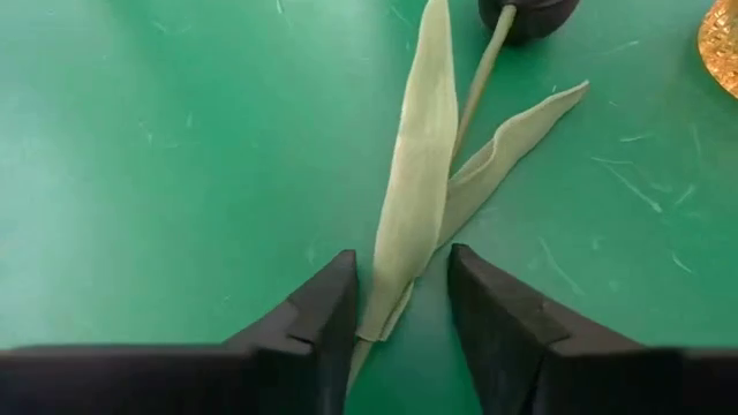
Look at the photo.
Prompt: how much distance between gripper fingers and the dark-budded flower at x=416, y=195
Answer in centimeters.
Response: 2.6 cm

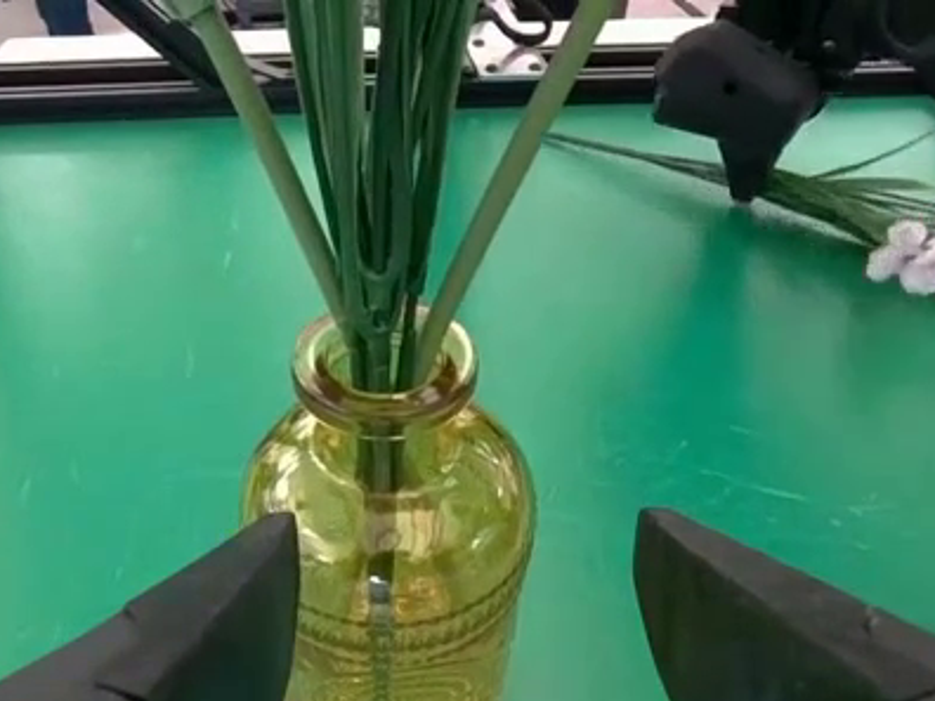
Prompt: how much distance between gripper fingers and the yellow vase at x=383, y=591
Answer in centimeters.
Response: 3.4 cm

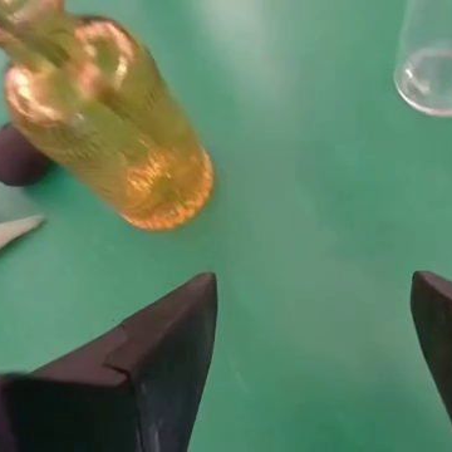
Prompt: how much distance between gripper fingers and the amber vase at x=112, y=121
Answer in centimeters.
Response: 11.7 cm

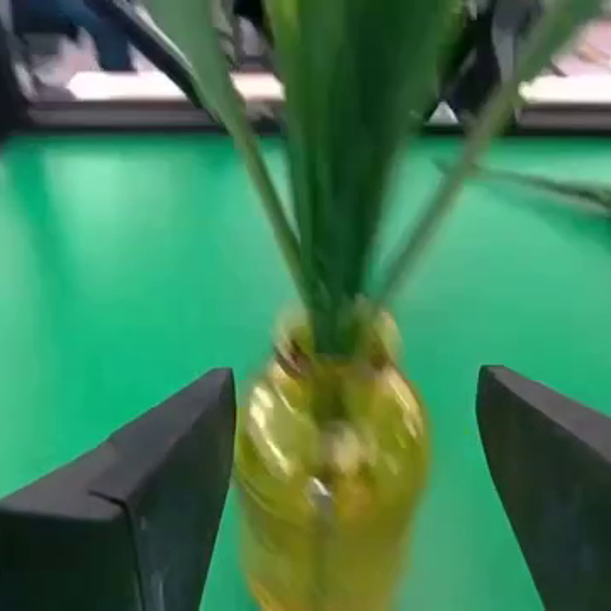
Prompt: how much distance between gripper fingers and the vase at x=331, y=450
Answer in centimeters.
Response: 3.4 cm

